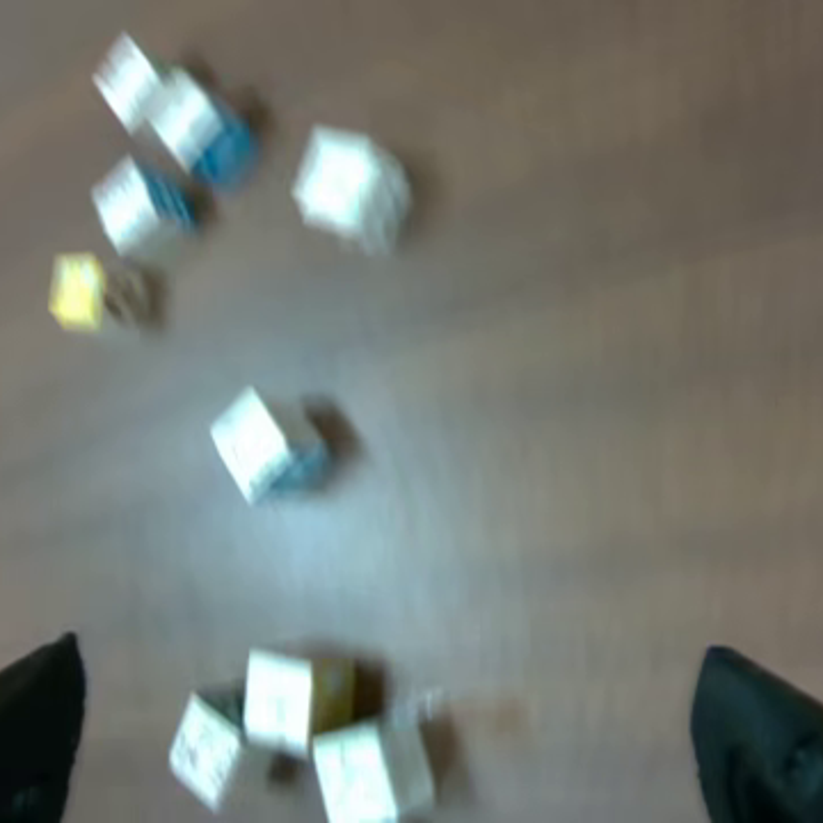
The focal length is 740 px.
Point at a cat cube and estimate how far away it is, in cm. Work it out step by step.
Location: (353, 190)
Edge pixels: (301, 168), (405, 210)
Size in pixels = sqrt((405 - 301)^2 + (210 - 168)^2) = 112 px
Actual size: about 4.6 cm
Depth = focal length * actual size / size in pixels = 740 * 4.6 / 112 = 30.4 cm
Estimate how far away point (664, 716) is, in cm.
23.9
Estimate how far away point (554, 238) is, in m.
0.278
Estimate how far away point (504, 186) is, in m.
0.291
